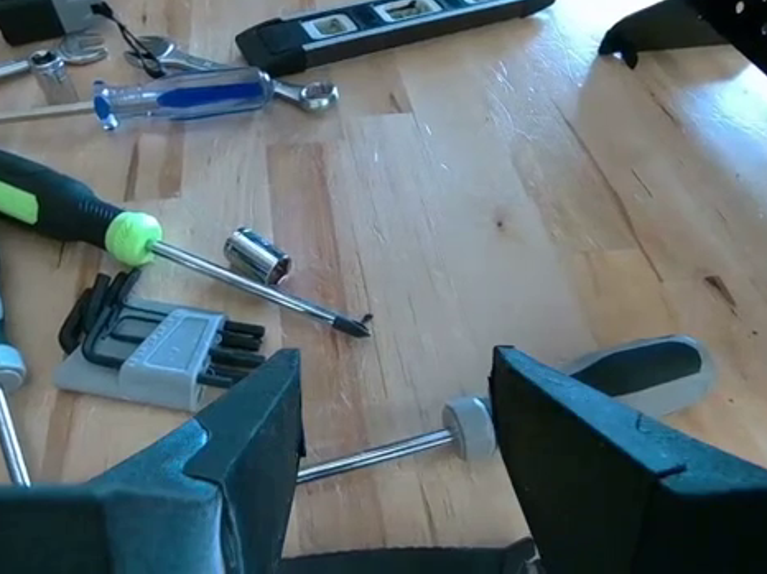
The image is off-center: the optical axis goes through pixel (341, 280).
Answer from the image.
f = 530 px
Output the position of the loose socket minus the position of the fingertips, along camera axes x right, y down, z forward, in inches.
(-2.0, -1.2, 4.6)
